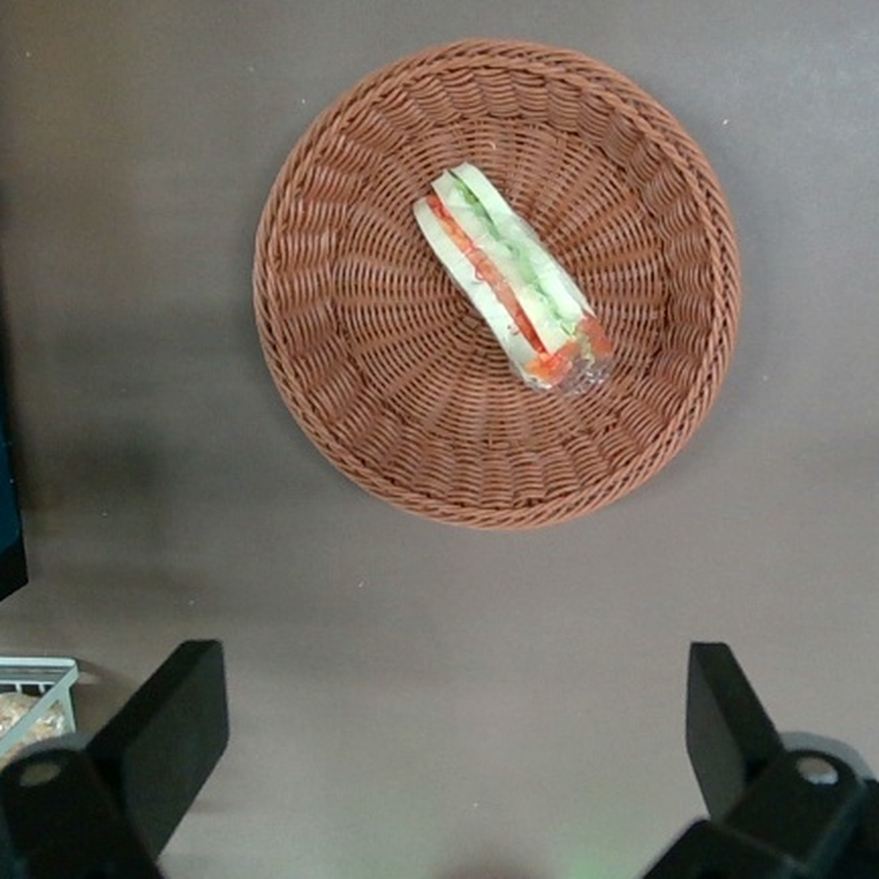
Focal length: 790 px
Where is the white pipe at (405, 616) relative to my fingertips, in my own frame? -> I can't find the white pipe in this picture.
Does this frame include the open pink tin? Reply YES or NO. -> NO.
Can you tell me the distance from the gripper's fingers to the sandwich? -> The sandwich lies roughly 288 mm from the fingertips.
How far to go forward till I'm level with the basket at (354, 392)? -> In the pointing direction, the distance still to close between the jaws and the basket at (354, 392) is 368 mm.
